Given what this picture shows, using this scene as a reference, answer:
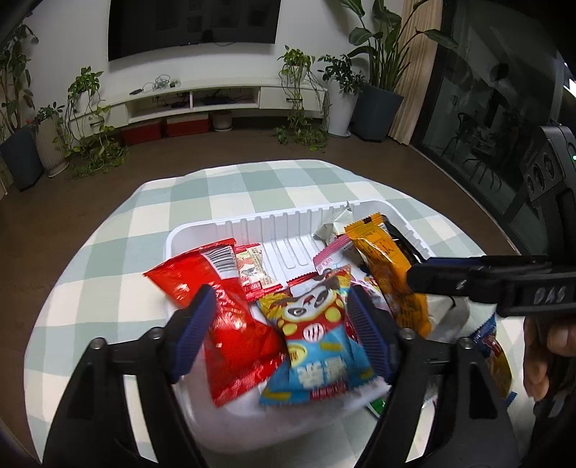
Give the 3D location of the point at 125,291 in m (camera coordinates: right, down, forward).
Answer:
(-0.168, 0.067, 0.187)

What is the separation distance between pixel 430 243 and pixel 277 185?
0.271 metres

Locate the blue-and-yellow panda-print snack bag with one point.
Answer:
(317,335)

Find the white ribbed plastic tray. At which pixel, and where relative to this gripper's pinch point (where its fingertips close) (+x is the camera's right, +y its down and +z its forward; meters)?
(252, 225), offset (-0.034, -0.039, 0.122)

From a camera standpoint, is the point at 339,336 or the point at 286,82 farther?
the point at 286,82

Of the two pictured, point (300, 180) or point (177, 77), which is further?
point (177, 77)

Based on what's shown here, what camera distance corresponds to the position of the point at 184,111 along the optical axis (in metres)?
1.464

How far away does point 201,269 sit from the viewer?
16.3 cm

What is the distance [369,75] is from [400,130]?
758 mm

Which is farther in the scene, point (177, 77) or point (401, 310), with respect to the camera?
point (177, 77)

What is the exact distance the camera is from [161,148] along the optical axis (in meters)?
1.475

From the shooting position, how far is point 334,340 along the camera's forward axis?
13.0cm

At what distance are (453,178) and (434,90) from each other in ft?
3.552

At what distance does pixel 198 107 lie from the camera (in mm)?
1479

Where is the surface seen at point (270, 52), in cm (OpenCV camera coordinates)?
(-9.8, -153.9, 147.9)

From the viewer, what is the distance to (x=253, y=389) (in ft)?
0.477

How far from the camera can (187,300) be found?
148 mm

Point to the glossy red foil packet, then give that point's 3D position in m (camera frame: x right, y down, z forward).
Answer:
(223, 310), at (-0.042, 0.058, 0.148)

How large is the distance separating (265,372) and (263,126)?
81.14 inches

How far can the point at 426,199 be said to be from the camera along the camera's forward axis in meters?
1.413
